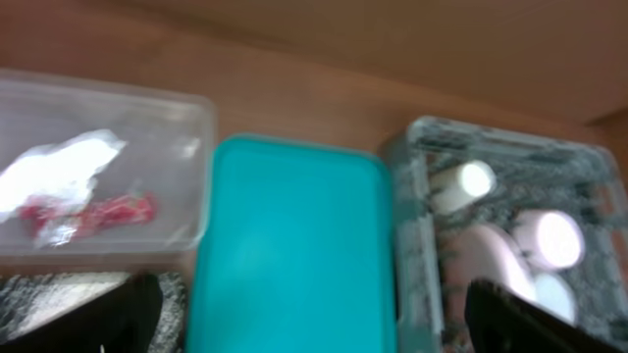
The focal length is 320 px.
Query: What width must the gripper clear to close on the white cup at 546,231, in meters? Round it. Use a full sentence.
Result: The white cup at 546,231 has a width of 0.12 m.
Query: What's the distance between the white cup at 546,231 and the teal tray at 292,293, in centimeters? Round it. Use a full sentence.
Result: The teal tray at 292,293 lies at a distance from the white cup at 546,231 of about 46 cm.
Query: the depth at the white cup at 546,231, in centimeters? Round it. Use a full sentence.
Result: Looking through the camera, the white cup at 546,231 is about 56 cm away.
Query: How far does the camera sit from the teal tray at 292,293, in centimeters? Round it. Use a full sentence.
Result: Relative to the camera, the teal tray at 292,293 sits at a depth of 48 cm.
